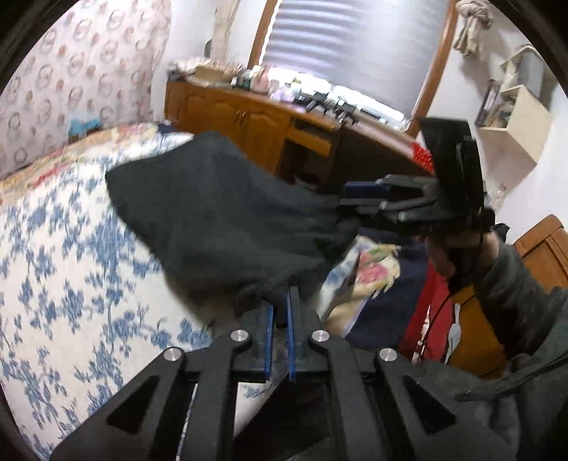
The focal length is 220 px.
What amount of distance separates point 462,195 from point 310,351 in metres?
0.193

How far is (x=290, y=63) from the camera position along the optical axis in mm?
1405

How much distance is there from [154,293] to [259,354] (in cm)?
16.2

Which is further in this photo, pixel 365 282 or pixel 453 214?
pixel 365 282

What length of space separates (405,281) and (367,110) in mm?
1221

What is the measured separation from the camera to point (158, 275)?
0.196 metres

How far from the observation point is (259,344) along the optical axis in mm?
74

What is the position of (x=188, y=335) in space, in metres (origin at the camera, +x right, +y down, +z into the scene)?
(-0.082, 0.088, 0.166)

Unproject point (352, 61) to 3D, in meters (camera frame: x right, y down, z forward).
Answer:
(0.519, -1.270, 1.143)

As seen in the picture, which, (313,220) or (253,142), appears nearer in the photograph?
(313,220)

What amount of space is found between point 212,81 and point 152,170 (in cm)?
164.8

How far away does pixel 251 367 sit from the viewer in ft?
0.210

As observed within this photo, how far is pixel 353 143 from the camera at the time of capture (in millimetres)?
692

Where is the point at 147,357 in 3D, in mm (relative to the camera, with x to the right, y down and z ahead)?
(-113, 103, 137)

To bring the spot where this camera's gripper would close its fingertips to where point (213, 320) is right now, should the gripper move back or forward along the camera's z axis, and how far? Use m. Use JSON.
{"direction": "forward", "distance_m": 0.053}

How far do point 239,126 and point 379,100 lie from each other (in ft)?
3.370

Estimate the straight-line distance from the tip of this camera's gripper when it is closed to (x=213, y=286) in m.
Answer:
0.073

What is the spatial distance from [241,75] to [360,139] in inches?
57.19

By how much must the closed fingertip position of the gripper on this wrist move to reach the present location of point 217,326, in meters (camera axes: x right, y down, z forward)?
(-0.057, 0.048, 0.049)

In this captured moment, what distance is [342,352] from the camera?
0.064 m

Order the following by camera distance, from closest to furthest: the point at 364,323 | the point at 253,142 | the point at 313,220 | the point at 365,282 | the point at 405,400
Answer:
the point at 405,400
the point at 313,220
the point at 364,323
the point at 365,282
the point at 253,142

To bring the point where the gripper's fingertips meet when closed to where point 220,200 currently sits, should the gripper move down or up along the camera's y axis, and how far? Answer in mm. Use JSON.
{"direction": "up", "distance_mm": 77}

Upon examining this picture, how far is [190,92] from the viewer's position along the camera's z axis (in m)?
1.473

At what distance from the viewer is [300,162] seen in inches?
61.27

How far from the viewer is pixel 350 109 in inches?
46.92

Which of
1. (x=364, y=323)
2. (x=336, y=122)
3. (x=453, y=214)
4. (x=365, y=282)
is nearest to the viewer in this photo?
(x=453, y=214)
